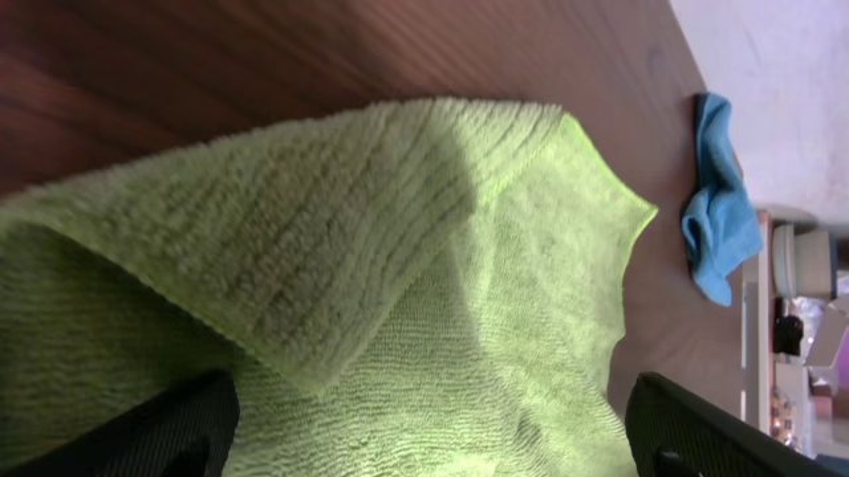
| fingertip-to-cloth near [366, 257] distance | 4 cm |
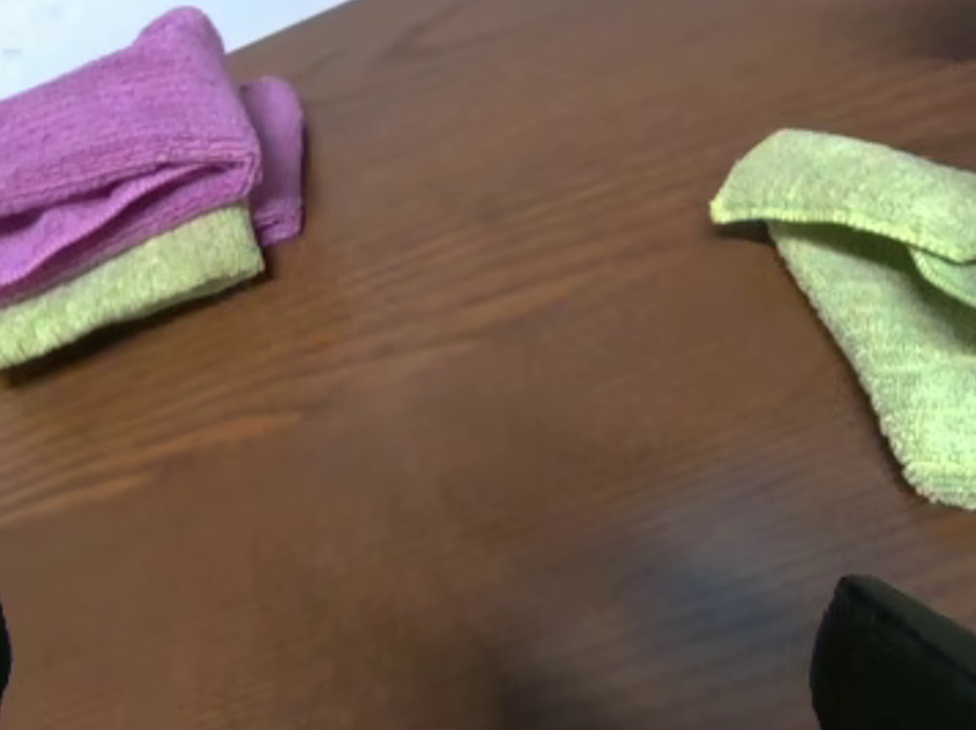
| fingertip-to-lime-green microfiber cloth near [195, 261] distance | 30 cm |
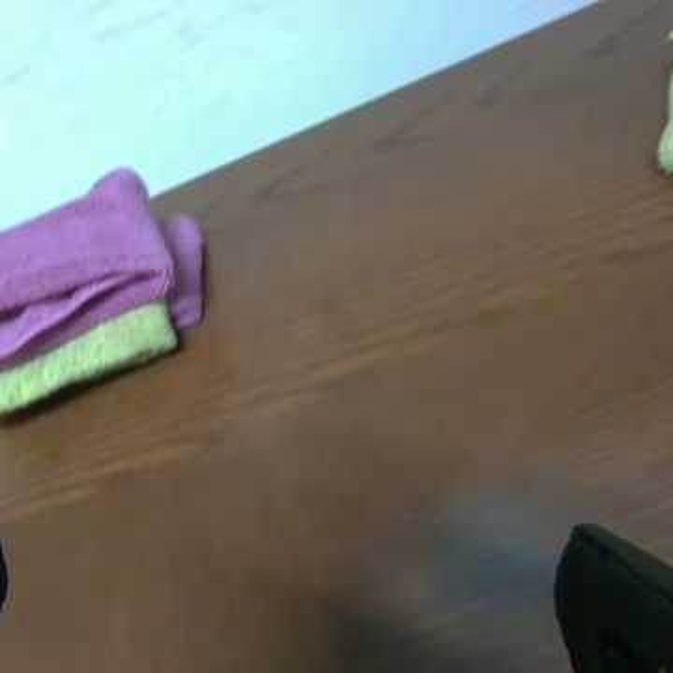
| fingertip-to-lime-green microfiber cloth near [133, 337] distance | 30 cm |
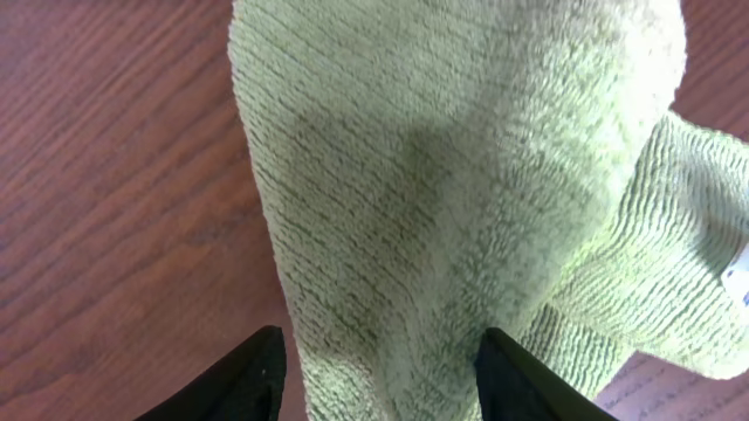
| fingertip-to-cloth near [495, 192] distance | 5 cm |
